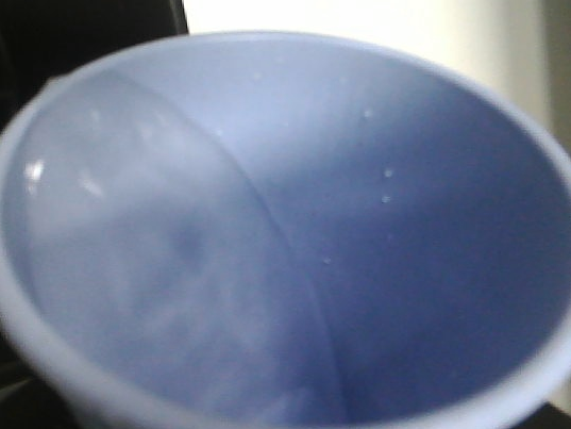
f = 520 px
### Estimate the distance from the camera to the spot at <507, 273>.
Around 8.6 centimetres.

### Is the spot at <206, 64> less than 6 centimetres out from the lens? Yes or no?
No.

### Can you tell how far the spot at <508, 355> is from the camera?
Around 8.1 centimetres.

